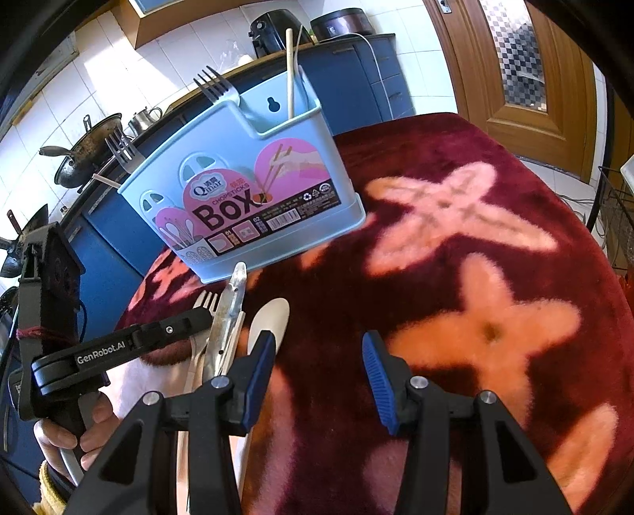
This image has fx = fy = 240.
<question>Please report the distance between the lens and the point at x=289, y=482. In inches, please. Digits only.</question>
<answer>3.5</answer>
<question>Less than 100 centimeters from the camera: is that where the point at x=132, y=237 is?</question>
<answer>Yes.</answer>
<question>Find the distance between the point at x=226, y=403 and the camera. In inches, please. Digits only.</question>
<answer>2.7</answer>
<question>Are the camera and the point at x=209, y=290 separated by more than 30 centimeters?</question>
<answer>No.</answer>
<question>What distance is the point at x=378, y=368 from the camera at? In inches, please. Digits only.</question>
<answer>3.5</answer>
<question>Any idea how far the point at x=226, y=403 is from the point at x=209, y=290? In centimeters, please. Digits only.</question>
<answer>17.9</answer>
